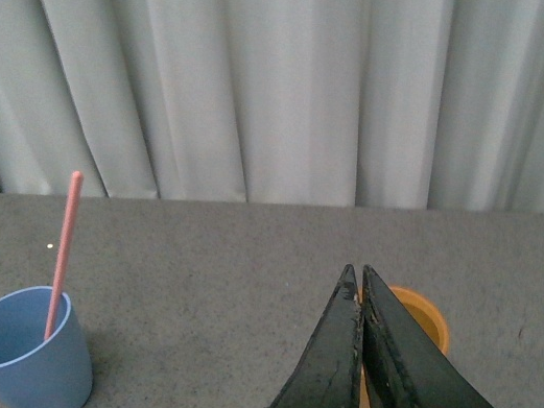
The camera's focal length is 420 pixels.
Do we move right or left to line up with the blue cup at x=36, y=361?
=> Left, I think.
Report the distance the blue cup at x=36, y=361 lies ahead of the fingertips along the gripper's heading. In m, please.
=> 0.121 metres ahead.
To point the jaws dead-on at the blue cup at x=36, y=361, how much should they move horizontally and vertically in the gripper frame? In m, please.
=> The gripper should go 0.214 metres to the left and 0.198 metres down.
